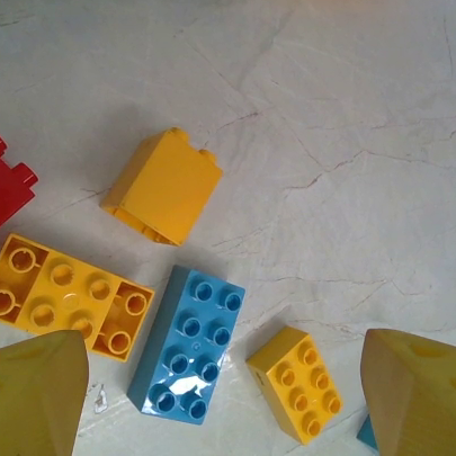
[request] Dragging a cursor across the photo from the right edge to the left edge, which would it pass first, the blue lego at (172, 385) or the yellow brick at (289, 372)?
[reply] the yellow brick
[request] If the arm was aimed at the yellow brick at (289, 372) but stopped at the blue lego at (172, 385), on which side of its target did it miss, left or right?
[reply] left
